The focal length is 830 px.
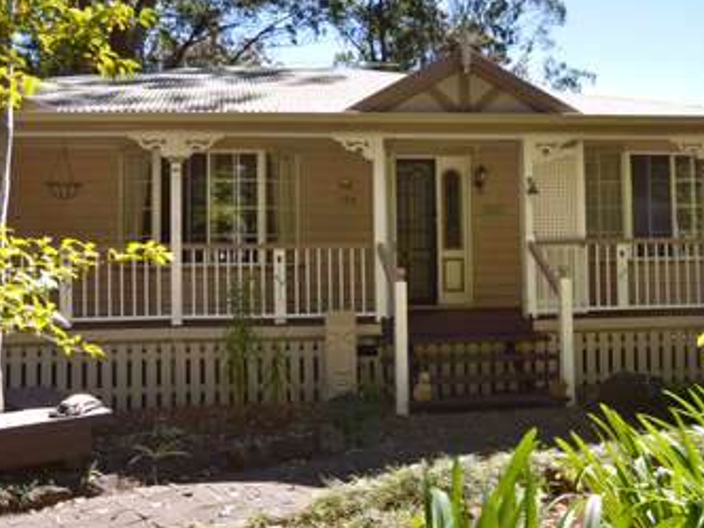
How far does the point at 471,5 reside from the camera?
2890cm

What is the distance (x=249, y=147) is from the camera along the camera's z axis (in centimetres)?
1222

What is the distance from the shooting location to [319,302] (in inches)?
443

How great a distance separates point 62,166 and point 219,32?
606 inches

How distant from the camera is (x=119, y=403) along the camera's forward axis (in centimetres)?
1028

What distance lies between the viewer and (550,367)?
11441mm

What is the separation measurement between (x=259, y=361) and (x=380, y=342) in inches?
66.4

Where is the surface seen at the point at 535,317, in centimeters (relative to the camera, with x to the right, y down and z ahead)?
(243, 69, 1158)

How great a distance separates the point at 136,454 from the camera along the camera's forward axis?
7.98 meters

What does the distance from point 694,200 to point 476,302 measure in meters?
4.03

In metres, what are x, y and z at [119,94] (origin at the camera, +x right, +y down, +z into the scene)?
(-3.53, -2.58, 12.12)

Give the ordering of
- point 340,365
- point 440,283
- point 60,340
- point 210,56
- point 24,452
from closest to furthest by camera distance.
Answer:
point 60,340 < point 24,452 < point 340,365 < point 440,283 < point 210,56

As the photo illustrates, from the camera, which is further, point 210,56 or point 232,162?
point 210,56

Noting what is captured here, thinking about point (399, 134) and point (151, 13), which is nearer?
point (151, 13)

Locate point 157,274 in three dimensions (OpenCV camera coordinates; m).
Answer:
(-2.72, 0.14, 11.34)

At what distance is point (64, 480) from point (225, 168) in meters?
6.38

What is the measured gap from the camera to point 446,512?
2.54 m

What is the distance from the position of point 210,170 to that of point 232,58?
15362 mm

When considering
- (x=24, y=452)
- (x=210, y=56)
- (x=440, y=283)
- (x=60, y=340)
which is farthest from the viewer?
(x=210, y=56)

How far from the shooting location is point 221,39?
86.1 ft

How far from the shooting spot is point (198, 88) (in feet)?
43.2

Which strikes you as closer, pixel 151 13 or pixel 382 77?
pixel 151 13

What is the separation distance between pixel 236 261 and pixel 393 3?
17979 mm
